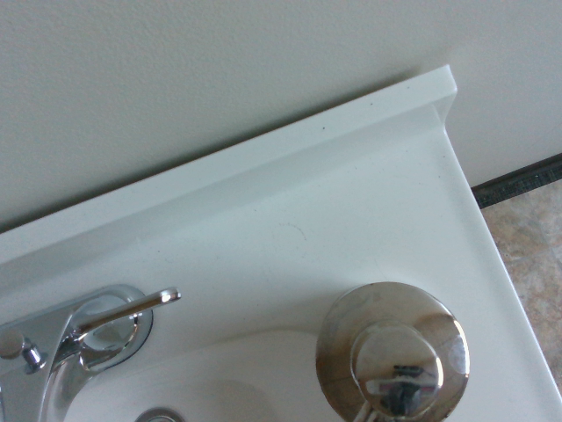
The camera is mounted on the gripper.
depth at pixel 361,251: 362mm
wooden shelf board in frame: no
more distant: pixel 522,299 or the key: no key in this image
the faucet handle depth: 299mm
